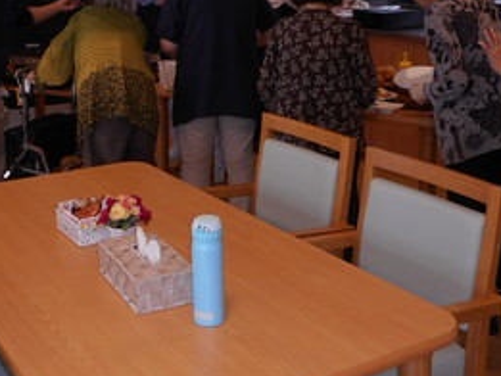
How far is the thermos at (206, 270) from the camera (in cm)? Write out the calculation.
Edges: (206, 214), (209, 327)
Real span parallel to the image plane ≈ 24.0 cm
Span in the image = sqrt((209 - 206)^2 + (327 - 214)^2) = 113 px
Focal length ≈ 760 px
Depth = focal length * real span / span in the image = 760 * 24.0 / 113 = 161.4 cm
